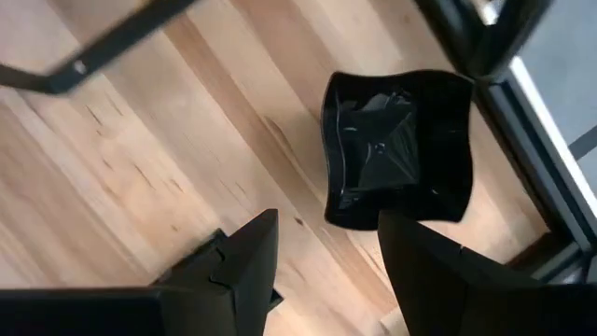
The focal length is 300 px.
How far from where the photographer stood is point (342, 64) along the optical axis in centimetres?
18.8

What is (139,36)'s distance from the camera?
0.171m

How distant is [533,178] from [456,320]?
192 millimetres

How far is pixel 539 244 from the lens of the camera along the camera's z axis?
22.2 cm

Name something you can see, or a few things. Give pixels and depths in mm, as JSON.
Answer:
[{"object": "black frame rail", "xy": [466, 38], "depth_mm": 182}, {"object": "wavy square plate", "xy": [396, 154], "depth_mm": 194}]

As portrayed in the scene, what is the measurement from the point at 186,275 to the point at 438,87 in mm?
174

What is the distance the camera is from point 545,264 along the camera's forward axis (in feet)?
0.684

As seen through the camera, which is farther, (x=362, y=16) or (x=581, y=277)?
(x=581, y=277)

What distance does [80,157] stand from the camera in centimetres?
17.6

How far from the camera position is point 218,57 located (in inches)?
7.01

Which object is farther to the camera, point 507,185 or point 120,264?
point 507,185

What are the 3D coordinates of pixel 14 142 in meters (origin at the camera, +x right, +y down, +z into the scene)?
(-0.165, -0.014, 0.171)

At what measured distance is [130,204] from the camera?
7.16 inches

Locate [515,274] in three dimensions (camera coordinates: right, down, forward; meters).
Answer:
(0.043, 0.022, 0.061)

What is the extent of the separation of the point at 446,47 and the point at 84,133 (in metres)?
0.228

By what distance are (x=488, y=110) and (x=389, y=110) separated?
0.228 ft

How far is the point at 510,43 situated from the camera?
0.162m
